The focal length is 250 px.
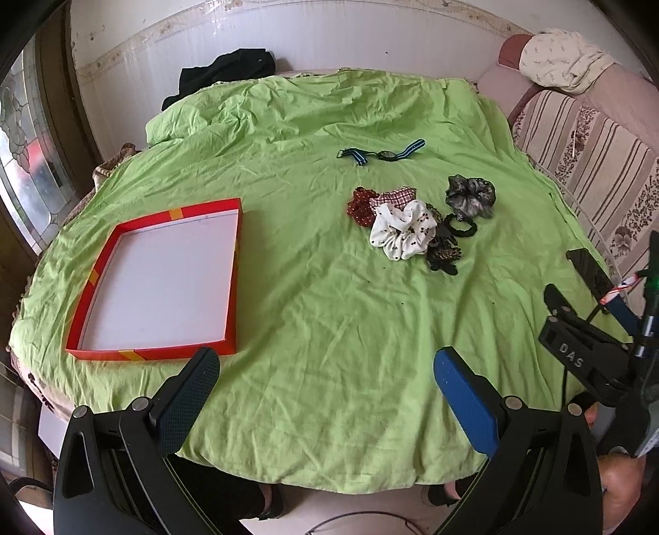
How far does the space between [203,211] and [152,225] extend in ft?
0.36

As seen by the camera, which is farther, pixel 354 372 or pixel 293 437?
pixel 354 372

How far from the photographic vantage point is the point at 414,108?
0.55 metres

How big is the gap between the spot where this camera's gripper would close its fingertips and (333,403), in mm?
121

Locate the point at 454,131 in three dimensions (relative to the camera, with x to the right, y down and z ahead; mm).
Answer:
(324, -369, 511)

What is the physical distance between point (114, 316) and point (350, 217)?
389mm

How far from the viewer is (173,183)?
479 millimetres

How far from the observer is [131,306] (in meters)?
0.27

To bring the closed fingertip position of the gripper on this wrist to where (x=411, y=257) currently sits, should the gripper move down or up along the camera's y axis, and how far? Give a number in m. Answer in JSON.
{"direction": "up", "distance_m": 0.060}

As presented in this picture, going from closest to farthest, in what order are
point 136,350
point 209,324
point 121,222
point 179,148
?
point 136,350 < point 209,324 < point 121,222 < point 179,148

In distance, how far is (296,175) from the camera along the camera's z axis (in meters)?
0.48

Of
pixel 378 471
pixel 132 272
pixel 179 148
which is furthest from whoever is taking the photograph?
pixel 179 148

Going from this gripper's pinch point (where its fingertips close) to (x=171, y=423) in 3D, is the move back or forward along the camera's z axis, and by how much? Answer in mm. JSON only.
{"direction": "back", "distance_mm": 70}

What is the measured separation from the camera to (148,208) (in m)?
0.42

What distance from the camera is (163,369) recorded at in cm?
21.2

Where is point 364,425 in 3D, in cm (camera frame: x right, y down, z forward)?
(3.3, 13.8, 20.2)

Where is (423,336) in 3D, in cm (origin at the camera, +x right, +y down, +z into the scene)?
(10.3, 6.6, 25.3)

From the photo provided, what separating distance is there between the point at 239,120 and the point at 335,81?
28.5 centimetres

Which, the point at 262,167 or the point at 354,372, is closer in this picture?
the point at 354,372

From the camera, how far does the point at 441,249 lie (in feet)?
1.06

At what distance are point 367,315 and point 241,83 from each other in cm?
75.5

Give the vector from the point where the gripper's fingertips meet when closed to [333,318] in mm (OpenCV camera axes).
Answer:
(7, 13, 144)

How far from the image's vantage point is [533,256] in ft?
1.08

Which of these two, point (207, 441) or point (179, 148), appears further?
point (179, 148)

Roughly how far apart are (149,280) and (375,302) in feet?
1.03

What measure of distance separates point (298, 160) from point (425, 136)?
34.7 centimetres

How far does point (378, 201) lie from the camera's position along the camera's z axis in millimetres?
328
